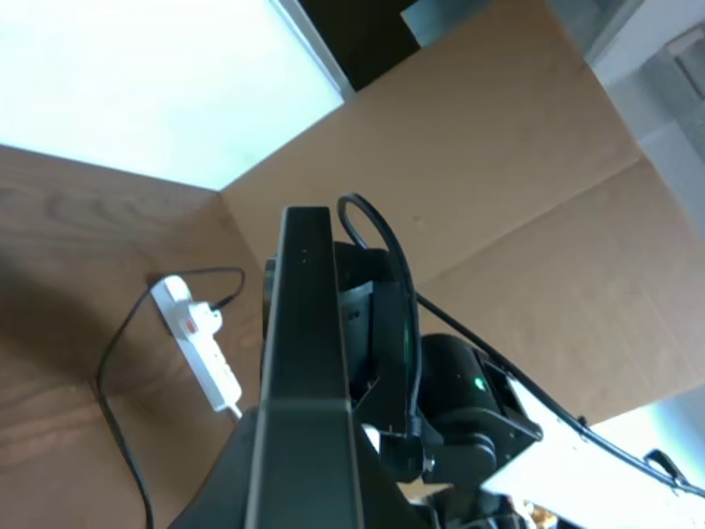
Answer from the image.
**What is the distance between the camera and point column 187, row 363, in cm? Use a full sentence.**
The camera depth at point column 187, row 363 is 66.9 centimetres.

**Which is farther away in this picture, point column 560, row 491 or point column 150, row 294? Use a full sentence.**
Between point column 560, row 491 and point column 150, row 294, the object deeper in the scene is point column 150, row 294.

**So how far away from us is point column 222, row 497 in this picture, in cm? Use a full sentence.**
The estimated depth of point column 222, row 497 from the camera is 6.6 centimetres.

**How far are point column 702, row 365 and point column 222, row 497 from each other, in cm? Use a full sentence.**
Point column 702, row 365 and point column 222, row 497 sit about 106.6 centimetres from each other.

